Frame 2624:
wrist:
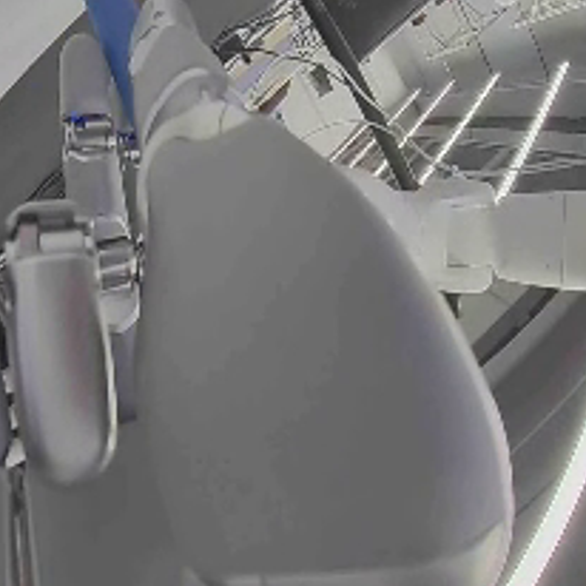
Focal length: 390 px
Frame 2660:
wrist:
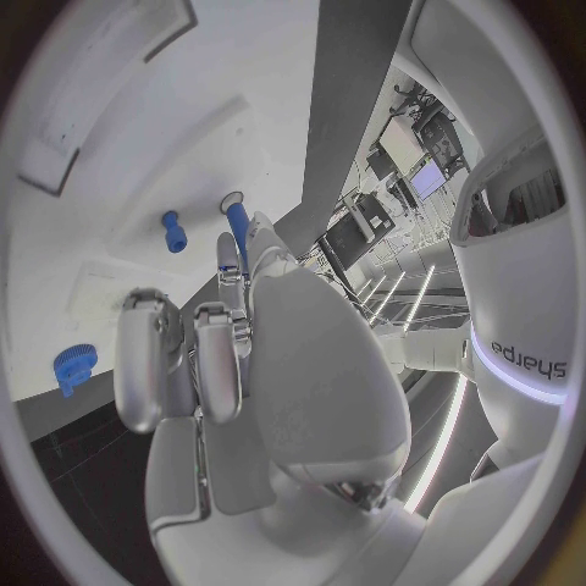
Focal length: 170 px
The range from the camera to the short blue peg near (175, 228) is 87mm.
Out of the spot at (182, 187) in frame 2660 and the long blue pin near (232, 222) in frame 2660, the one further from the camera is the long blue pin near (232, 222) in frame 2660.
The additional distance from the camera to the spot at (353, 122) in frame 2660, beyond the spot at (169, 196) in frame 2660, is 62mm.
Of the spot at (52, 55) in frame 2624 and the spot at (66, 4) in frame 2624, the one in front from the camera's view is the spot at (66, 4) in frame 2624.
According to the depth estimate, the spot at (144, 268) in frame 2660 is 106mm from the camera.
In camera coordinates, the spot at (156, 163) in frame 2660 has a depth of 59mm.
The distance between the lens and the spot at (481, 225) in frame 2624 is 442mm.
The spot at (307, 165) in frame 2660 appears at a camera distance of 165mm.
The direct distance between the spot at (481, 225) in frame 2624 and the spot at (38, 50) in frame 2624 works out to 472mm.
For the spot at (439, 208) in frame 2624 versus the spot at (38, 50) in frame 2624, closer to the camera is the spot at (38, 50) in frame 2624.
